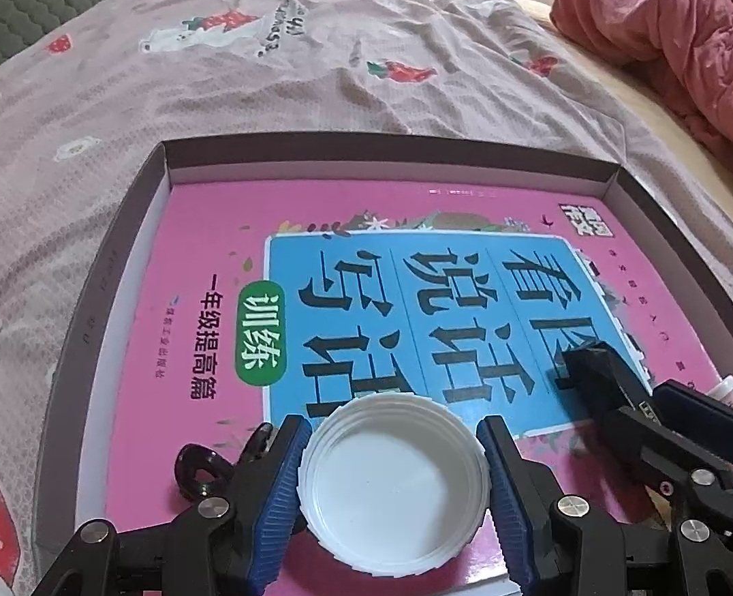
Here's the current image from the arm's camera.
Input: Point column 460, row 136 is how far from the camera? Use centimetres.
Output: 30.2cm.
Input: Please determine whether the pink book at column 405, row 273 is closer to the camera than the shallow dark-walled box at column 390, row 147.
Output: Yes.
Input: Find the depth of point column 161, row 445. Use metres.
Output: About 0.124m.
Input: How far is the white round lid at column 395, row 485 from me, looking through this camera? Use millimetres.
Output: 106mm from the camera.
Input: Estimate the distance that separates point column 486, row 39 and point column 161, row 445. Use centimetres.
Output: They're about 63.7cm apart.
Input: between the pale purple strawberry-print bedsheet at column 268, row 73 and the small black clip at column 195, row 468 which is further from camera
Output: The pale purple strawberry-print bedsheet is the more distant one.
